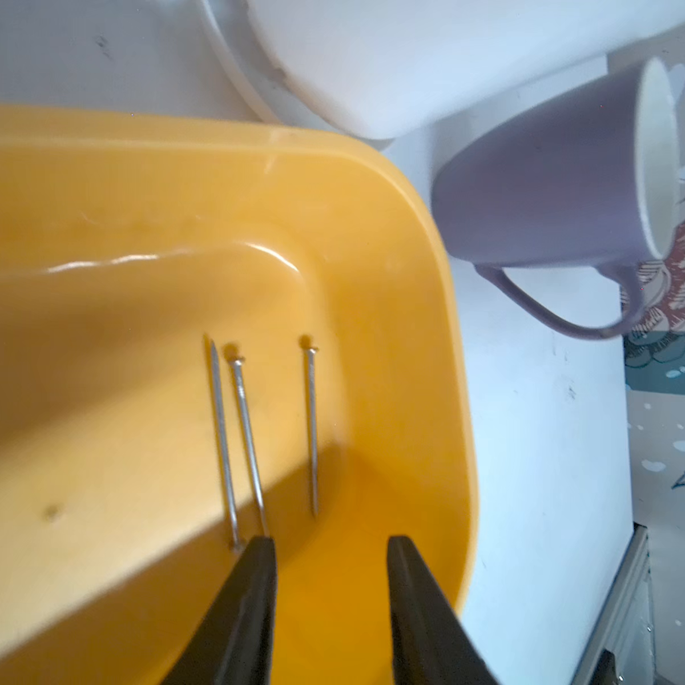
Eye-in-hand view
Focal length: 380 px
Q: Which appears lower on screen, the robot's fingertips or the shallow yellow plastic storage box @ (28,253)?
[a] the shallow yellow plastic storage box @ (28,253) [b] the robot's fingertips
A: [b] the robot's fingertips
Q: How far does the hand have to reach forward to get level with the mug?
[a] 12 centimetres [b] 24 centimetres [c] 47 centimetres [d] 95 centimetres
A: [a] 12 centimetres
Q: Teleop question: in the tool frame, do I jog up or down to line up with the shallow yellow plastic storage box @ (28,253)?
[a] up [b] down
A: [a] up
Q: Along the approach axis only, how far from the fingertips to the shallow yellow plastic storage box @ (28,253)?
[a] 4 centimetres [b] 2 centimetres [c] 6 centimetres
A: [a] 4 centimetres
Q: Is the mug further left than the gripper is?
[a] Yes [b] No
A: [b] No
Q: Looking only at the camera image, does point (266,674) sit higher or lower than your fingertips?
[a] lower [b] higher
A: [a] lower
